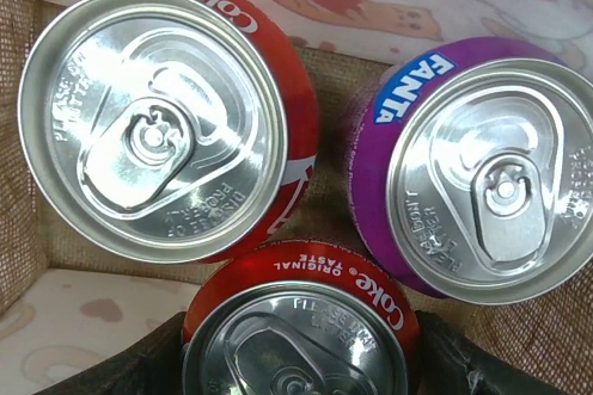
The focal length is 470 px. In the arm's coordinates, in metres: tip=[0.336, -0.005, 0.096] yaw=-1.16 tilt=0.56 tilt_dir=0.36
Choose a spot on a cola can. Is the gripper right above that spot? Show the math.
Cola can: at (299, 376)
Spot straight below the gripper: (305, 320)
Gap right in the image: about -0.001 m
Gap up in the image: about 0.007 m (measured in the arm's xy plane; from this camera angle, the point appears below the landing spot)
Image right, in the arm's axes = (cos(yaw), sin(yaw)) = (cos(-1.16), sin(-1.16)) = (0.399, -0.917)
Image up, in the arm's axes = (-sin(yaw), cos(yaw)) = (0.917, 0.399)
Move = gap right * image right + gap up * image up = -0.001 * (0.399, -0.917) + 0.007 * (0.917, 0.399) = (0.006, 0.004) m
Target = tip + move = (0.336, -0.005) + (0.006, 0.004) = (0.342, -0.001) m
Distance to move = sqrt(0.006^2 + 0.004^2) = 0.007 m
Lined up (within 0.02 m)? 0.007 < 0.02, so yes
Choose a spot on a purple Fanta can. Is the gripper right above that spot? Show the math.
Purple Fanta can: at (483, 147)
Spot straight below the gripper: (305, 320)
Gap right in the image: about 0.040 m
Gap up in the image: about 0.056 m
Image right, in the arm's axes = (cos(yaw), sin(yaw)) = (cos(-1.16), sin(-1.16)) = (0.399, -0.917)
Image up, in the arm's axes = (-sin(yaw), cos(yaw)) = (0.917, 0.399)
Move = gap right * image right + gap up * image up = 0.040 * (0.399, -0.917) + 0.056 * (0.917, 0.399) = (0.067, -0.014) m
Target = tip + move = (0.336, -0.005) + (0.067, -0.014) = (0.403, -0.019) m
Distance to move = sqrt(0.067^2 + (-0.014)^2) = 0.068 m
Lined up (within 0.02 m)? 0.068 >= 0.02, so no
